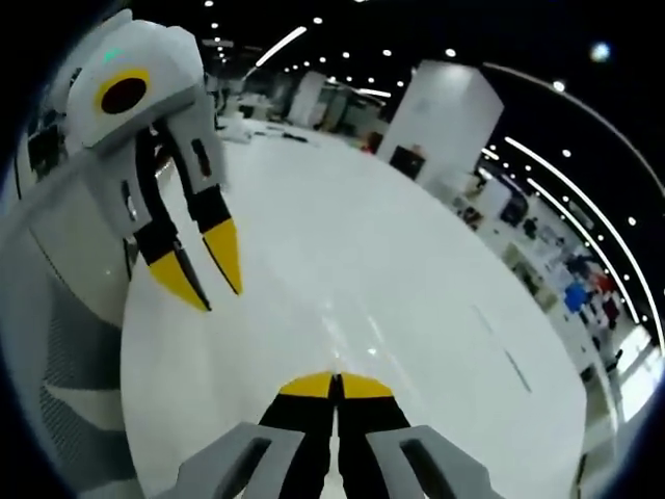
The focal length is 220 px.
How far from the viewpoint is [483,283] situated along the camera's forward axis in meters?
0.520

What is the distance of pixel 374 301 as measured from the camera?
0.305m

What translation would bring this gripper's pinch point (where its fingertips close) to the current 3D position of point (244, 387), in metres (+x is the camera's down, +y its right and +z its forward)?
(0.054, -0.090, 0.032)

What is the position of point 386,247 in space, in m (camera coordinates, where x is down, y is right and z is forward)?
(-0.031, 0.106, 0.436)

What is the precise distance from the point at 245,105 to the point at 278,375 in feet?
14.006

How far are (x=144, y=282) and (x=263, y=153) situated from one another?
59.8cm

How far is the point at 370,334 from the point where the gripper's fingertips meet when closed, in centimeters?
13.9

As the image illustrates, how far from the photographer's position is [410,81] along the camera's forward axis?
6.372ft

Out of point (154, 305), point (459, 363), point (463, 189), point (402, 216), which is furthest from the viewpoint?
point (463, 189)

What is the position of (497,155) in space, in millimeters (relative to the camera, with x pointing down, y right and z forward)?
(-2043, 3095, 2915)

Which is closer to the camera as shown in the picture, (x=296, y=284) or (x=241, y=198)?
(x=296, y=284)

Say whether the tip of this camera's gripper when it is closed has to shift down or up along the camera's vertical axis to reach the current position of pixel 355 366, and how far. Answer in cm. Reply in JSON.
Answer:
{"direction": "down", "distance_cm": 5.6}

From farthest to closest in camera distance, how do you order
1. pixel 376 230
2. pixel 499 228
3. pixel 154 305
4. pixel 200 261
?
pixel 499 228
pixel 376 230
pixel 200 261
pixel 154 305

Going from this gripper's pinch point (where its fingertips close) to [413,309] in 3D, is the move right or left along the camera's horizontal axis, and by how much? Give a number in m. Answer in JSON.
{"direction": "right", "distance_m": 0.113}

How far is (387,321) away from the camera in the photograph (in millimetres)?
284

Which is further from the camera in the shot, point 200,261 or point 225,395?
point 200,261

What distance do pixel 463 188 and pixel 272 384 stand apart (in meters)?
2.632

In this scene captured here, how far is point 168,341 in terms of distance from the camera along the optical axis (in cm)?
15.5

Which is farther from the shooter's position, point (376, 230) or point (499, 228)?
point (499, 228)

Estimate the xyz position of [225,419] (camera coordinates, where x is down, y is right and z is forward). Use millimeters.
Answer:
(129, -89, 131)

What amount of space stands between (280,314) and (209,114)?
8.01 inches

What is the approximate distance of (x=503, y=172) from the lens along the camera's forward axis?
2965 millimetres

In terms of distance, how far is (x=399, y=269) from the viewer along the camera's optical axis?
1.289 feet

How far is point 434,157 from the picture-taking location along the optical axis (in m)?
2.244

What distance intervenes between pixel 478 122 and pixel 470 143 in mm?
368

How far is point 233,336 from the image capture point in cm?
19.2

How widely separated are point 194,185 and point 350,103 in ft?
15.943
